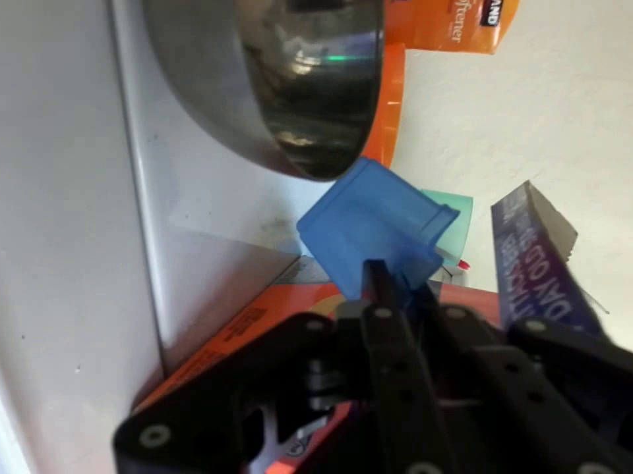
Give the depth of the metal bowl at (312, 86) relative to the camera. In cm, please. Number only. 19.9
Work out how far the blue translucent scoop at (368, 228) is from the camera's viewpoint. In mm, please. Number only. 185
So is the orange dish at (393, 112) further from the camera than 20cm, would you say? Yes.
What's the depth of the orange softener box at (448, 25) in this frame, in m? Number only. 0.439
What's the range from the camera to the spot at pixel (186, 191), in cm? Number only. 22.2
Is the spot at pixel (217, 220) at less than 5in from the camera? No.
